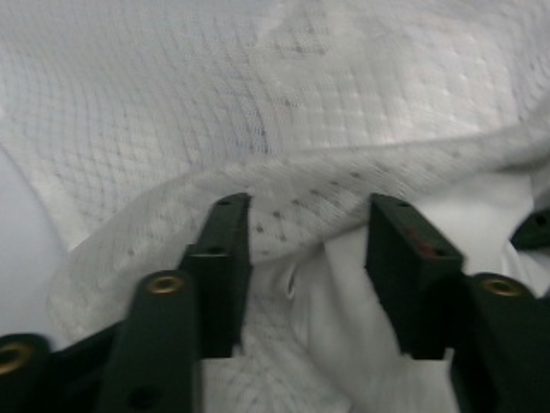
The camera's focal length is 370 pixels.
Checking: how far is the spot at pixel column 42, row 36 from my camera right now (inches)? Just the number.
8.0
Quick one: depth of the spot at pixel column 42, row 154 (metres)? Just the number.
0.181
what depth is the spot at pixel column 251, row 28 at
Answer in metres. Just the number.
0.209
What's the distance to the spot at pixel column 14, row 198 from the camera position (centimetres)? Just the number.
17.3
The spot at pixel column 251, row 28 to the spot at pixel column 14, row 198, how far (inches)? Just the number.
5.9
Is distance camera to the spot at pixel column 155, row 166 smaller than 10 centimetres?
No.
